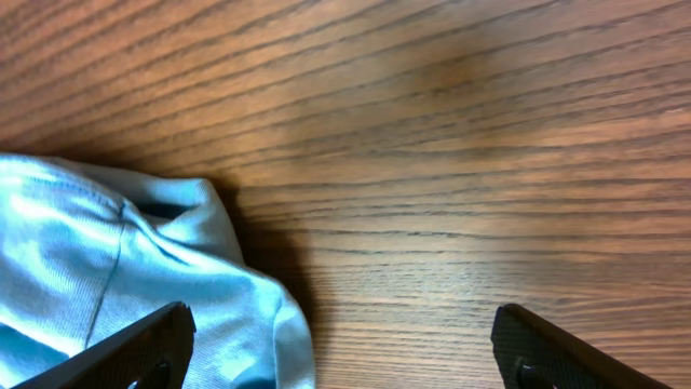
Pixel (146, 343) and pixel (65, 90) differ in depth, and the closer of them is pixel (146, 343).
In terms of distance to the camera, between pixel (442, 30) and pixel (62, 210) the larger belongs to pixel (62, 210).
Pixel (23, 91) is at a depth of 16 cm.
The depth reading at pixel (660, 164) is 12 cm.
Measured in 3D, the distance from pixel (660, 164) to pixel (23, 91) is 26 cm.
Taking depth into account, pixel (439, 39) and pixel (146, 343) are 12 cm apart.
